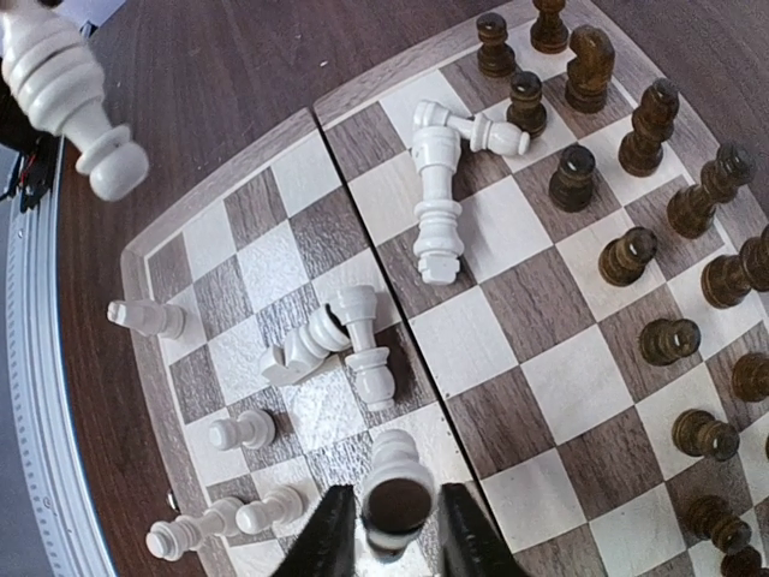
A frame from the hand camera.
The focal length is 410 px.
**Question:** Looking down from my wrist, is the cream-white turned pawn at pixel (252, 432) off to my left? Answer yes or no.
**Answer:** Yes

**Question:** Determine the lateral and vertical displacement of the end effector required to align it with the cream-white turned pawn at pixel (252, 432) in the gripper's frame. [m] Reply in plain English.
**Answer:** To center the cream-white turned pawn at pixel (252, 432) on the tool axis, the gripper moves 0.054 metres left and 0.021 metres down.

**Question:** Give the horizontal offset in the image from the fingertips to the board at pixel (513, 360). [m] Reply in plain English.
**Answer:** Lining my fingers up with the board at pixel (513, 360) takes a sideways move of 0.039 metres right.

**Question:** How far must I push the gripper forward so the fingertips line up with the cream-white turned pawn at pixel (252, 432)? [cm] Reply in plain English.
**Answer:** In the gripper's forward direction, the gap from the tips to the cream-white turned pawn at pixel (252, 432) measures 4.6 centimetres.

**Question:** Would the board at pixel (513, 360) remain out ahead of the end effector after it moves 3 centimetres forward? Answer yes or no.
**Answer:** Yes

